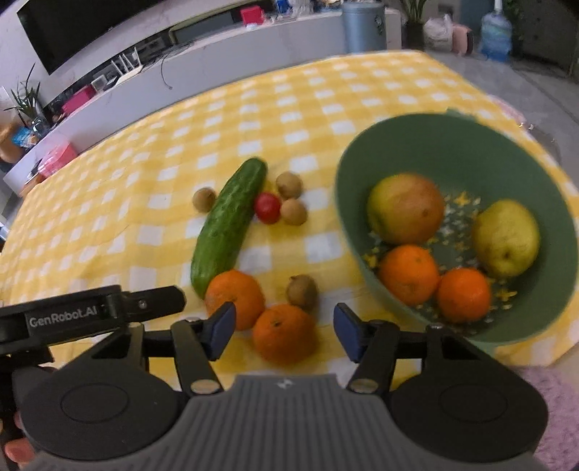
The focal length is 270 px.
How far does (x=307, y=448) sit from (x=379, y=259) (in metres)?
0.192

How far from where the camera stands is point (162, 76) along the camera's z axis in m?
1.286

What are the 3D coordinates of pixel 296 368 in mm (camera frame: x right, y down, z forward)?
(8, 92, 185)

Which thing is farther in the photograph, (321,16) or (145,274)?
(321,16)

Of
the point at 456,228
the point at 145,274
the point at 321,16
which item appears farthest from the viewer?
the point at 321,16

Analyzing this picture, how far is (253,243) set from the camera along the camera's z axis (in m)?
0.253

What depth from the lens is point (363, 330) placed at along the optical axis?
3.64 inches

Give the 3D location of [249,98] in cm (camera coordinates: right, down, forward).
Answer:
(-6.2, -25.2, 42.1)

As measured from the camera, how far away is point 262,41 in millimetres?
1244

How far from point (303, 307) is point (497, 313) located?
160 mm

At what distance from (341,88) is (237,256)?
0.330 m

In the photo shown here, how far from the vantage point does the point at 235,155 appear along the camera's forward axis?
0.334 metres

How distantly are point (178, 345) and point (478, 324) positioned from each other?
0.204 meters

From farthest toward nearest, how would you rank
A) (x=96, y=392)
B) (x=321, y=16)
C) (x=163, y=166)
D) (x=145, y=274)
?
(x=321, y=16) → (x=163, y=166) → (x=145, y=274) → (x=96, y=392)

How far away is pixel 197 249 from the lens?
224 millimetres

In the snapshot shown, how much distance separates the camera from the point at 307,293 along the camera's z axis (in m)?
0.195

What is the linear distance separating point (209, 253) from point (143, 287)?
0.306 ft

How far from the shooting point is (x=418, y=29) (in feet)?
4.069

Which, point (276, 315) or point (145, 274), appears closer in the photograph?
point (276, 315)

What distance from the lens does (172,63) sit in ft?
4.051

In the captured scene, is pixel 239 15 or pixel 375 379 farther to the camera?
pixel 239 15

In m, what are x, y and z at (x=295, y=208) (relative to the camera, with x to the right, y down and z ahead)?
(0.009, -0.031, 0.240)

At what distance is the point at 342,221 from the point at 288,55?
5.318ft
